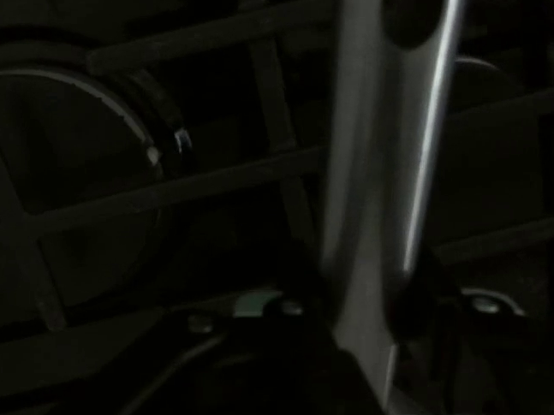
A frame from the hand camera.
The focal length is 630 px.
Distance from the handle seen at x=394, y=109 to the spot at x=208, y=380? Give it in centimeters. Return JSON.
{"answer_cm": 6.7}
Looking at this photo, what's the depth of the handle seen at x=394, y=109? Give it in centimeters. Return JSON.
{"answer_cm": 13.3}
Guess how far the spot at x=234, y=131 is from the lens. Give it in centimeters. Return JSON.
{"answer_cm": 27.9}
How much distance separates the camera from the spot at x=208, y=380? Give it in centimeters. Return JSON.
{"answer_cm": 11.6}
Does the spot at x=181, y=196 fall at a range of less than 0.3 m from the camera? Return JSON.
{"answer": true}
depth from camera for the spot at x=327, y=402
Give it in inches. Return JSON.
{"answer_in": 3.6}
